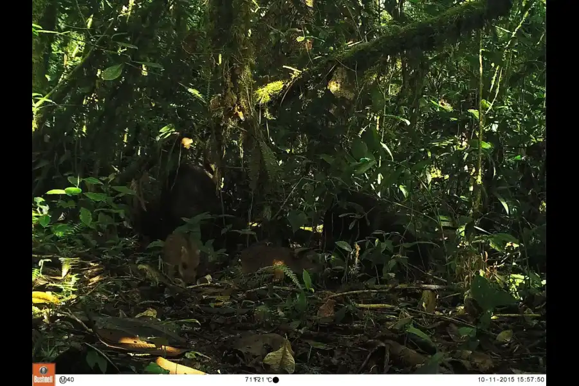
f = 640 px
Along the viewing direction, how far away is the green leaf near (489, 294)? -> 3.03 meters
